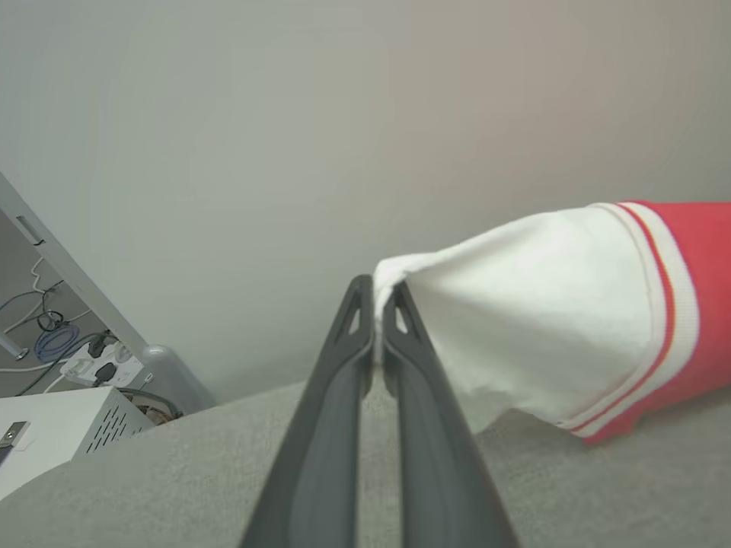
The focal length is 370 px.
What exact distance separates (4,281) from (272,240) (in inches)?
58.28

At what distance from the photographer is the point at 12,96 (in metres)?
0.277

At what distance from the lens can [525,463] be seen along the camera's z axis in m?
0.176

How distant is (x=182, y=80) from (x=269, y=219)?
14.3 cm

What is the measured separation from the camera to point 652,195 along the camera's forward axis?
428 mm

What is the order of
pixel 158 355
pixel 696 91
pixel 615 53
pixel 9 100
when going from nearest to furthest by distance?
1. pixel 9 100
2. pixel 615 53
3. pixel 696 91
4. pixel 158 355

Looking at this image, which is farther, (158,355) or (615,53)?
(158,355)

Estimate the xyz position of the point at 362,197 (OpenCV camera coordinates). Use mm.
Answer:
(-3, -79, 378)

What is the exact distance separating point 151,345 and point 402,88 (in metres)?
0.425

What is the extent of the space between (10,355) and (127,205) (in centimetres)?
93.8

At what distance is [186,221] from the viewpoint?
14.48 inches

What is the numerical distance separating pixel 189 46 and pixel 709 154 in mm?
544

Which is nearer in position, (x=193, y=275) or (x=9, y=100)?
(x=9, y=100)

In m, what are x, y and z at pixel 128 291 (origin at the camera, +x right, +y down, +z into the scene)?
(-0.268, 0.020, 0.412)

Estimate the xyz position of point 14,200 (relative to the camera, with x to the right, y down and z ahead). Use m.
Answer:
(-0.330, -0.069, 0.331)

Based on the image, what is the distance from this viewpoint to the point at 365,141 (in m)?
0.342

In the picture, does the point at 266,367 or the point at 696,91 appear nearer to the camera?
the point at 696,91

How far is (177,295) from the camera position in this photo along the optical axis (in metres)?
0.424

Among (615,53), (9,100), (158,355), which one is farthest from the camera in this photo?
(158,355)

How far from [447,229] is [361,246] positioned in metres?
0.098

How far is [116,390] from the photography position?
55.9 cm

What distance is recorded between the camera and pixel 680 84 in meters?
0.351

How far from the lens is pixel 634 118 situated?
366 millimetres
